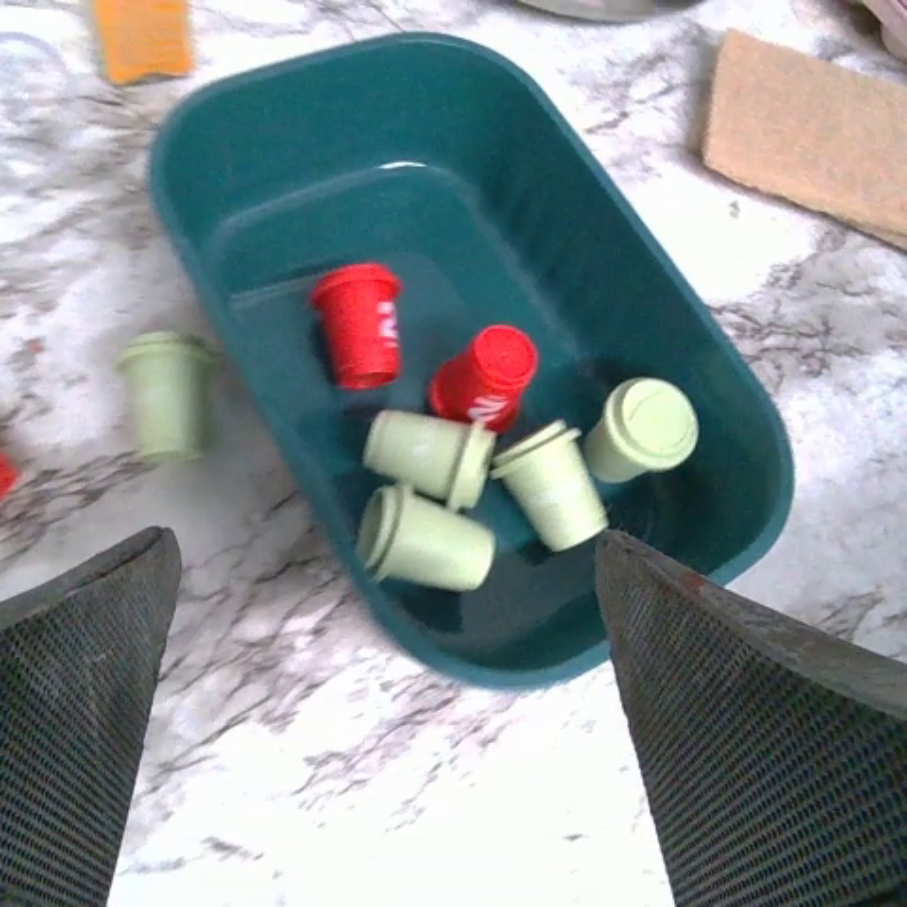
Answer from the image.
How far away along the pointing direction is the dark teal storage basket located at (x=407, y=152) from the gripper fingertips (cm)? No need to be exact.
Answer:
25
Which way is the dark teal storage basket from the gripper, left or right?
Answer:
right
